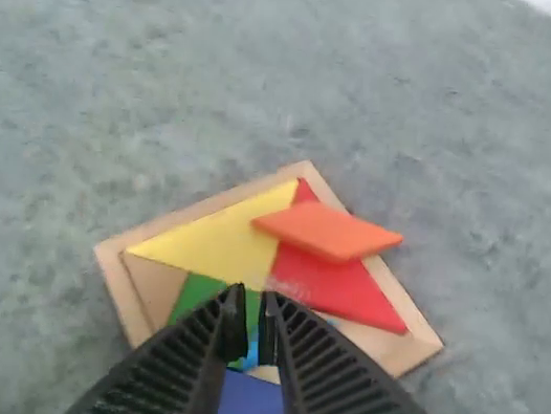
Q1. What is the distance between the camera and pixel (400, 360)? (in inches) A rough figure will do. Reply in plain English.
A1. The estimated depth of pixel (400, 360) from the camera is 8in.

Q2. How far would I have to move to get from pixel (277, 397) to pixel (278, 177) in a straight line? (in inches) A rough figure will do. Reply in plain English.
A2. The real-world distance between pixel (277, 397) and pixel (278, 177) is approximately 4in.

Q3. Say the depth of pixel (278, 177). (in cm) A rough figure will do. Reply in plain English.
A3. The distance from the camera to pixel (278, 177) is 25cm.

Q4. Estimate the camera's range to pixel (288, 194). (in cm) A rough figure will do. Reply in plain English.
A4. From the lens, pixel (288, 194) is about 24cm away.

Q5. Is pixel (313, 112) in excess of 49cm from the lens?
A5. no

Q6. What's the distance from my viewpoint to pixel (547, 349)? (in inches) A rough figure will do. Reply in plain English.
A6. The estimated depth of pixel (547, 349) from the camera is 9in.

